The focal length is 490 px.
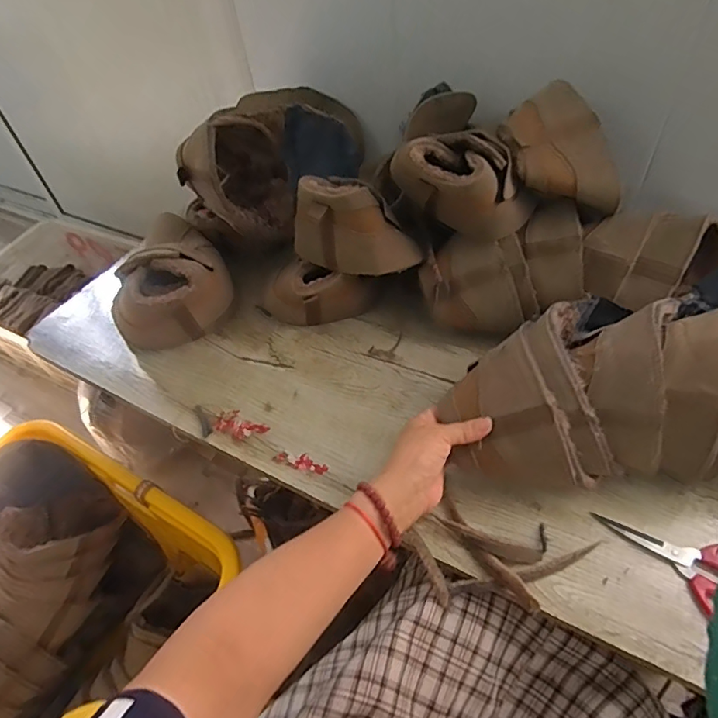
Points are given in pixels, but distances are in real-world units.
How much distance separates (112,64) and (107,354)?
1.260 meters

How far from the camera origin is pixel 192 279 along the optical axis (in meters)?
0.606

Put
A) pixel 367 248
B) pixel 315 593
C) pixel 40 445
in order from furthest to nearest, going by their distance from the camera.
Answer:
1. pixel 40 445
2. pixel 367 248
3. pixel 315 593

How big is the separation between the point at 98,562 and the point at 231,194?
2.096 ft

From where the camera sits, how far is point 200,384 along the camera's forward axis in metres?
0.680

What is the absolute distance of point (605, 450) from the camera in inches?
18.77

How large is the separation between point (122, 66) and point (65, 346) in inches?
48.29

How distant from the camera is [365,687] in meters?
0.429

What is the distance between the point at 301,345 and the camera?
2.332ft

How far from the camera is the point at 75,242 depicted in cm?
174.8

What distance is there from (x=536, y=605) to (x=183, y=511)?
1.748 feet

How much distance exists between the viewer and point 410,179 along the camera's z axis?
0.583 meters

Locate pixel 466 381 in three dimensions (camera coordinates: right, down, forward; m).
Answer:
(0.110, 0.023, 0.508)

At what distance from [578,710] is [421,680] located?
158 mm

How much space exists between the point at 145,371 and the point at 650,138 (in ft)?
2.618

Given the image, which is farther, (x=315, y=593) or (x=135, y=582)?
(x=135, y=582)

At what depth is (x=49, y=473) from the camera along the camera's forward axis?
2.591ft

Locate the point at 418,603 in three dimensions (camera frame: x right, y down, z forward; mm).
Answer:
(59, 242, 489)

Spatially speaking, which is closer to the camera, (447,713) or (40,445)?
(447,713)

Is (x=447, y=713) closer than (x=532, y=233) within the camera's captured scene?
Yes

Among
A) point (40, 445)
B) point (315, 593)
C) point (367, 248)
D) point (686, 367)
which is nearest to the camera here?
point (315, 593)

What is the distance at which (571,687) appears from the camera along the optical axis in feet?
1.621

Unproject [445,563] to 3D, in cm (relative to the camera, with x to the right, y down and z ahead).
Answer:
(8.8, 20.8, 50.4)
